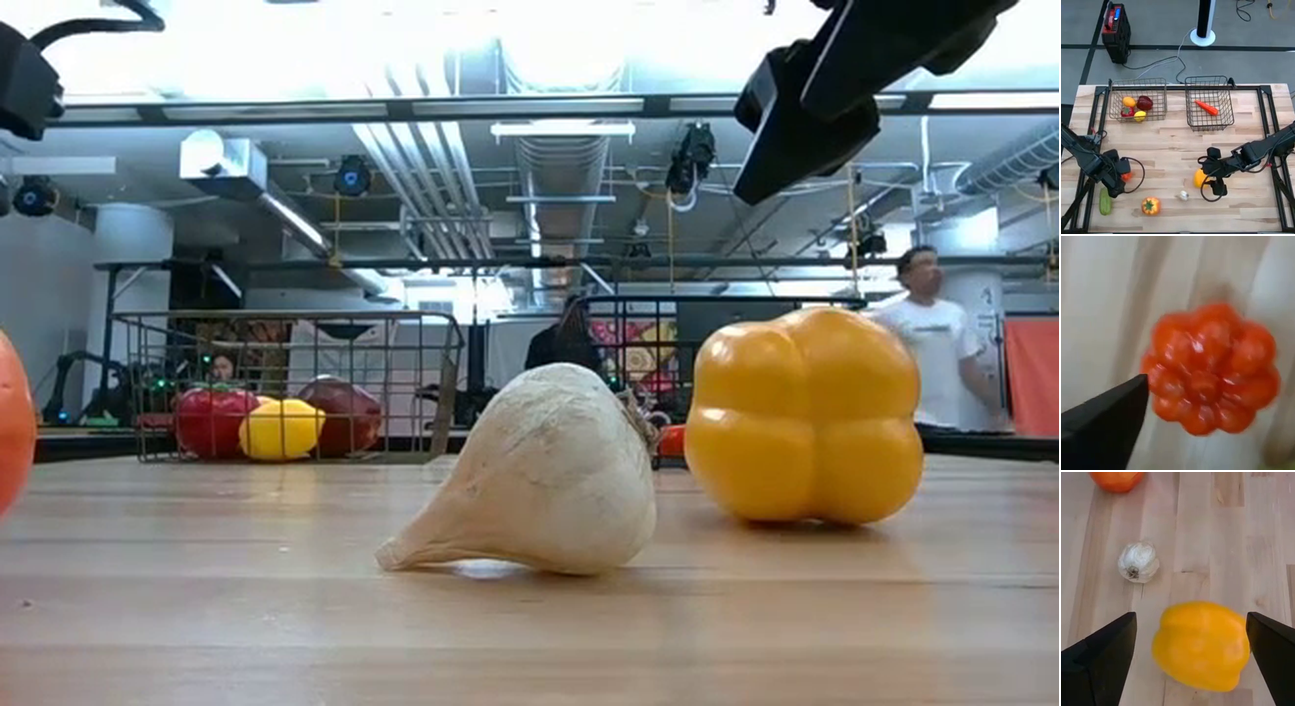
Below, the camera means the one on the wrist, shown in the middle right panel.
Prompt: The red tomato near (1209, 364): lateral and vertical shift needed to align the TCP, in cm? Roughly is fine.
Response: 1 cm to the left, then 1 cm up

